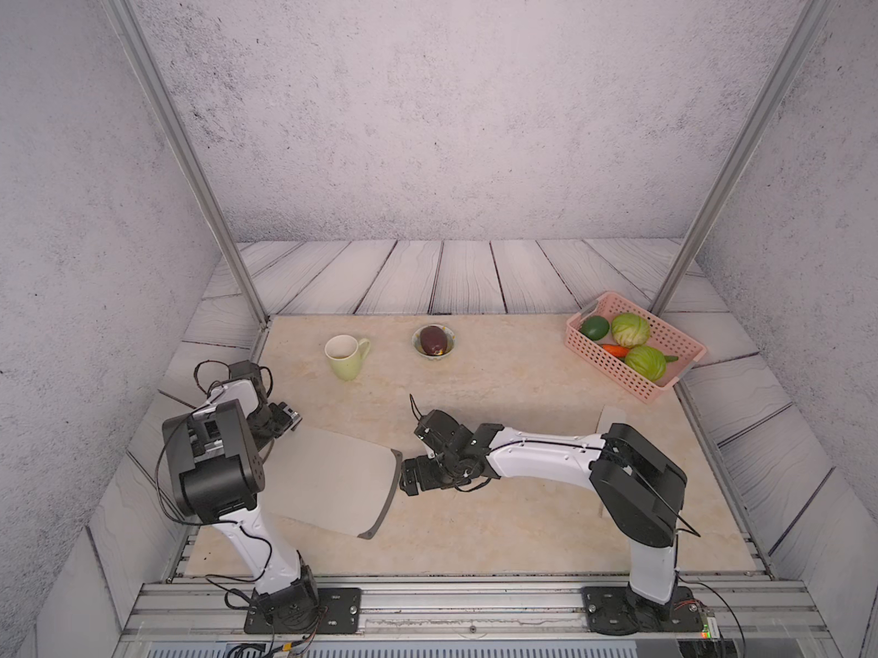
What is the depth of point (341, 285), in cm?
119.2
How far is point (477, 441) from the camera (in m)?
0.67
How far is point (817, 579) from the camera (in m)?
0.75
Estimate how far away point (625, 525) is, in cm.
50.2
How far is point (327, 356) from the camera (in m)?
1.02
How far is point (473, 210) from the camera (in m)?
1.02
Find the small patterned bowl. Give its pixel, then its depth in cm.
(434, 342), 108.9 cm
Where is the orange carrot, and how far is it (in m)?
(617, 351), 1.108 m
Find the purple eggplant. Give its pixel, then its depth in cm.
(433, 339), 110.0 cm
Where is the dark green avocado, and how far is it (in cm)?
(595, 328), 115.1 cm
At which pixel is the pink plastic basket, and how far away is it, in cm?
(665, 335), 111.3 cm
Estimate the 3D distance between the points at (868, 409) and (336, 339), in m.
1.02
